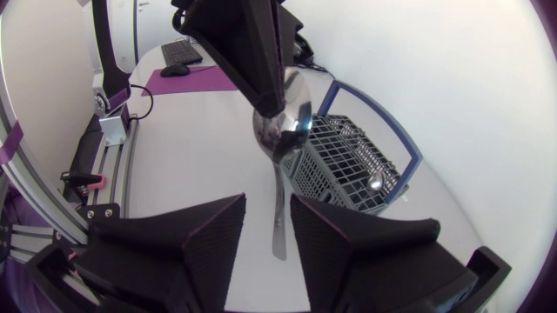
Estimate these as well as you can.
As seen in the photo, which lies farther from the camera: the spoon at pixel <280, 130> or the basket at pixel <349, 161>? Return JSON.
Answer: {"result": "basket"}
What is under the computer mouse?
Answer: The computer mouse is on a purple mat.
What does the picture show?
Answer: A black gripper holds a shiny metal utensil over a white table, with a grey basket, a keyboard and a mouse further back.
From where this photo was taken, how far away is the surface at <218, 167>, in inches? Return JSON.
Answer: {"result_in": 15.8}
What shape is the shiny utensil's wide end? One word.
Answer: Oval
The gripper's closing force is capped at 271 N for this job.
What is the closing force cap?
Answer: 271 N
